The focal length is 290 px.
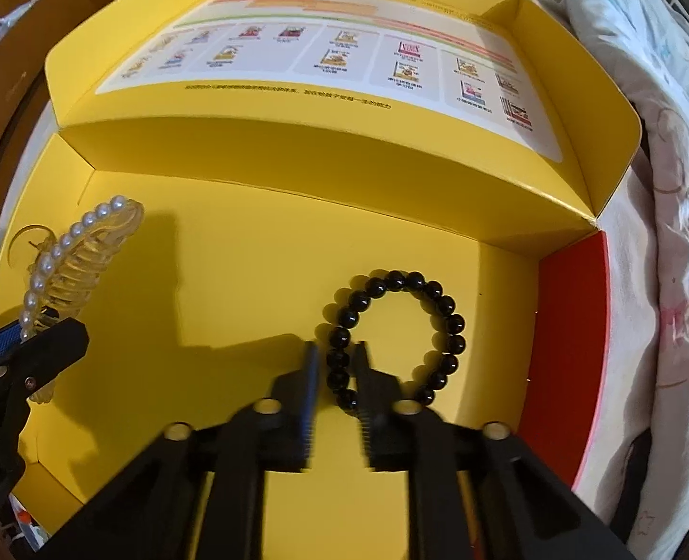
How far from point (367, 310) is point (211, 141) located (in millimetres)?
109

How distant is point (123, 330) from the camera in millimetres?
128

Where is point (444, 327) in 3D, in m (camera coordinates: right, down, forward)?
(0.049, 0.023, 0.137)

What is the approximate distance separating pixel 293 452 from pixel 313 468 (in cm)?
6.8

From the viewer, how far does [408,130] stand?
0.338 ft

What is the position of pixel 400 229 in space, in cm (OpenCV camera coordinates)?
(2.9, -2.6, 14.8)

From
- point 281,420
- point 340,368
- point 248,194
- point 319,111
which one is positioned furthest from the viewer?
point 248,194

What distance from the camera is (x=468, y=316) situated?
13.9 cm

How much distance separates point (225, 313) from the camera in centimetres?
13.3

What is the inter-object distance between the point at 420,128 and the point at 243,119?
72 mm

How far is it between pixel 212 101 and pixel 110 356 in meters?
0.146

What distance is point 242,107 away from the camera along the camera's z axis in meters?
0.103

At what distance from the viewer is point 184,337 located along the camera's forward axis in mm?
129

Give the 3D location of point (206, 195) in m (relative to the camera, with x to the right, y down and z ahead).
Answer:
(-0.078, -0.048, 0.149)

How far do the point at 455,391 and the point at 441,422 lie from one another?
65 millimetres

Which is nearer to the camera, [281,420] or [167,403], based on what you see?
[281,420]

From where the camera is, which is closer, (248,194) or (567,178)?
(567,178)

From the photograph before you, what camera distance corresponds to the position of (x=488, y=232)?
139 mm

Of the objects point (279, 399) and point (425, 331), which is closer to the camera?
point (279, 399)

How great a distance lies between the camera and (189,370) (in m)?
0.125

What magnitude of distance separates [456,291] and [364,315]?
4.9 centimetres

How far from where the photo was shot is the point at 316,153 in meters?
0.117

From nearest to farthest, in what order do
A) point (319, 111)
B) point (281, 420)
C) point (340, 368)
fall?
point (281, 420) → point (319, 111) → point (340, 368)
